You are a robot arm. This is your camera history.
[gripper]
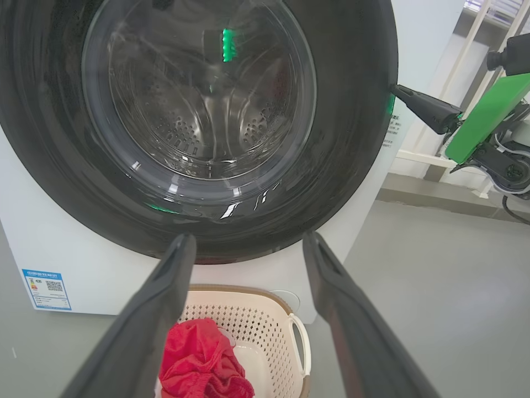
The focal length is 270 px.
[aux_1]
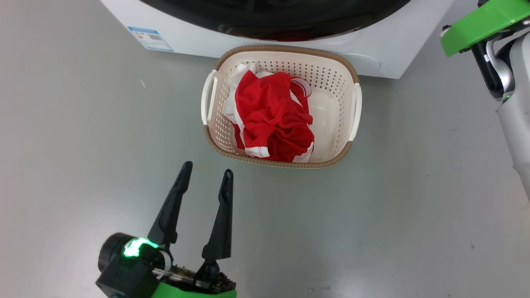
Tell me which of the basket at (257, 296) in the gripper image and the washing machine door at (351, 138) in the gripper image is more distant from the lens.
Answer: basket
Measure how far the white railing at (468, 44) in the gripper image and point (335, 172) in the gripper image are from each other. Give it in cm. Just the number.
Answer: 127.6
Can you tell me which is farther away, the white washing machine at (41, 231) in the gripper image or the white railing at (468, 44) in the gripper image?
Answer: white railing
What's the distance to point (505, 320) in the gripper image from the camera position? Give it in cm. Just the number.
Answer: 76.6
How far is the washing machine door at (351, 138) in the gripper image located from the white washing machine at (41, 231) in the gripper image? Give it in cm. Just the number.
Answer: 46.9
